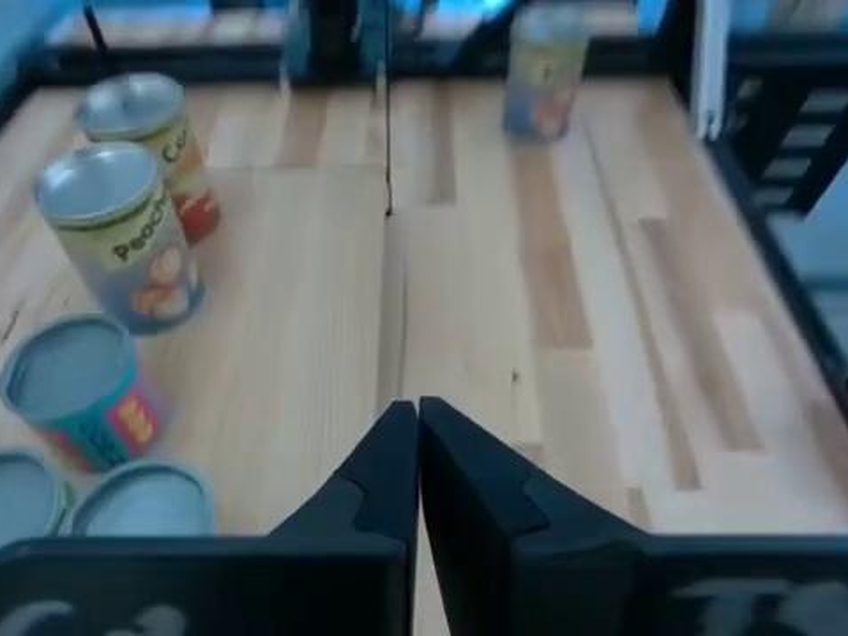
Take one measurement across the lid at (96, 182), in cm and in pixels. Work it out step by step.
True size ≈ 6.4 cm
Edge pixels: (39, 205), (154, 160)
Size in the image = sqrt((154 - 39)^2 + (205 - 160)^2) = 123 px
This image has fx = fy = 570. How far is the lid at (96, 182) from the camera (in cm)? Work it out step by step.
Depth = focal length * true size / size in the image = 570 * 6.4 / 123 = 29.7 cm
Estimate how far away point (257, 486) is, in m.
0.297
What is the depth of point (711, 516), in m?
0.318
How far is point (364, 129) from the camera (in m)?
0.583
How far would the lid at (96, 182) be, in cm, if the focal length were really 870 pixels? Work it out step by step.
Depth = focal length * true size / size in the image = 870 * 6.4 / 123 = 45.3 cm
